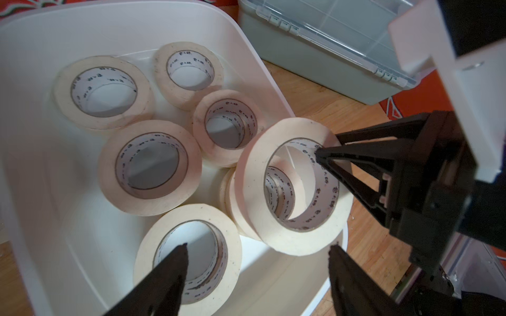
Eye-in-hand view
What forward distance along the approach axis separates the fingertips from the held roll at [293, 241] (millimeters)?

46 millimeters

How far does the held roll sit to either side of the jaws (millimeters)?

34 millimeters right

